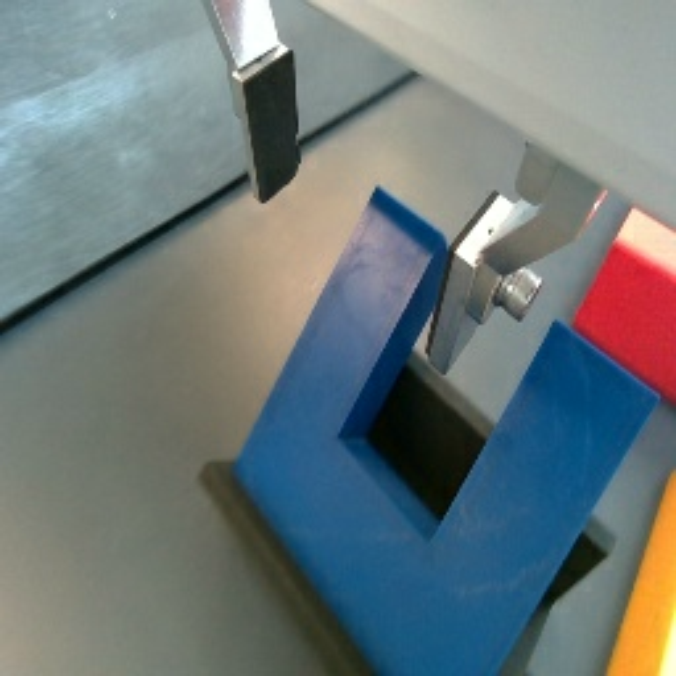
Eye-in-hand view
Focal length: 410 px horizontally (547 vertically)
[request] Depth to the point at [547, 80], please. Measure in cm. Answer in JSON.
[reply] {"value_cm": 6.0}
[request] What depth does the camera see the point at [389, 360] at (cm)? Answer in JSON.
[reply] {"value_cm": 15.1}
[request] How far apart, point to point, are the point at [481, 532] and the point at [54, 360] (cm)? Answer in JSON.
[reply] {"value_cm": 22.1}
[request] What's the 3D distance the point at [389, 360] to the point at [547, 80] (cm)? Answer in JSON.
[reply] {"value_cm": 9.7}
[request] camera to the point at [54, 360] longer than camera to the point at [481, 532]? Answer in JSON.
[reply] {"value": true}
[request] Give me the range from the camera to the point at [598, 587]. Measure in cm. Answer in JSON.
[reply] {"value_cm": 17.5}
